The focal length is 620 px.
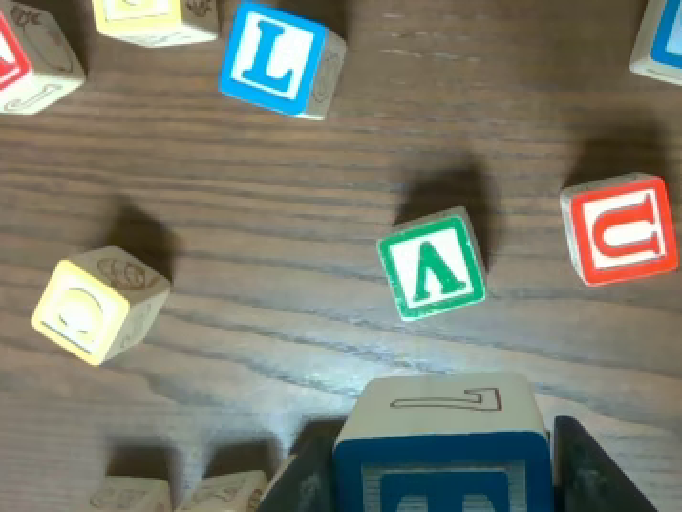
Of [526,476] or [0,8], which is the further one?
[0,8]

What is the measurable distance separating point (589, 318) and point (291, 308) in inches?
4.50

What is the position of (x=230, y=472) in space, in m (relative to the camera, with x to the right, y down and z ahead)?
(-0.045, 0.090, 0.268)

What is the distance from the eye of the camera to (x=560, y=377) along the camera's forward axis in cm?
22.7

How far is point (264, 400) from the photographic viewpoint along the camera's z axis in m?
0.26

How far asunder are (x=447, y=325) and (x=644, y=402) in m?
0.08

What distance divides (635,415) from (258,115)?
0.18 m

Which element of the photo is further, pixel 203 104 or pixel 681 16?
pixel 203 104

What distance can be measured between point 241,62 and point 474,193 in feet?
0.30

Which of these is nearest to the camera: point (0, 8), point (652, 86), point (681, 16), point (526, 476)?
point (526, 476)

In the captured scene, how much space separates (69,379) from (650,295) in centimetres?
23.7

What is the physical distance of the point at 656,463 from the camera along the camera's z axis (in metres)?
0.22

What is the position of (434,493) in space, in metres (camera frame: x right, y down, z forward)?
(0.013, 0.032, 0.082)

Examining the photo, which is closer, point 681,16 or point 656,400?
point 681,16

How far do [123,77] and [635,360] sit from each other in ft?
0.73

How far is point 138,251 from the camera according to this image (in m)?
0.26

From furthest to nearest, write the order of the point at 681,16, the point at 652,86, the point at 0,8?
the point at 0,8, the point at 652,86, the point at 681,16

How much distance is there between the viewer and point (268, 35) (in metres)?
0.20

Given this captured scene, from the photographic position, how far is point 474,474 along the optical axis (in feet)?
0.27

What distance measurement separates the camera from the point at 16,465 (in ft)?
0.96

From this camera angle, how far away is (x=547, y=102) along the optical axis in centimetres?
21.1

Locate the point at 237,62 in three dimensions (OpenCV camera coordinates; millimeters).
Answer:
(-32, -62, 205)

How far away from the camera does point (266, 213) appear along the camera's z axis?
0.800ft
